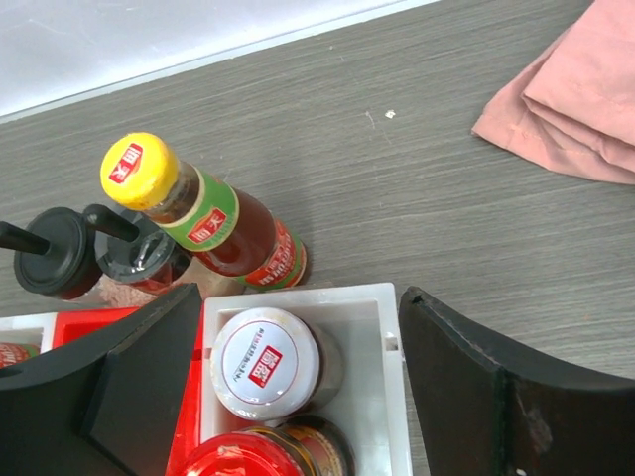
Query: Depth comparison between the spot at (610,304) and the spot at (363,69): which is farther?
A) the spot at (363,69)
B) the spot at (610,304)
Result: A)
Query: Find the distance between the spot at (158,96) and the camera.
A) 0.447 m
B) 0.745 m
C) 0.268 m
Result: A)
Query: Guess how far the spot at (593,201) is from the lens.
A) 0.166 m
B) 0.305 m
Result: B)
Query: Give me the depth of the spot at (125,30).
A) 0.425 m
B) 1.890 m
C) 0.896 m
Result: A)
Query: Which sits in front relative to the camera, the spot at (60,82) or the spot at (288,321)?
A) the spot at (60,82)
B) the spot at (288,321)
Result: B)
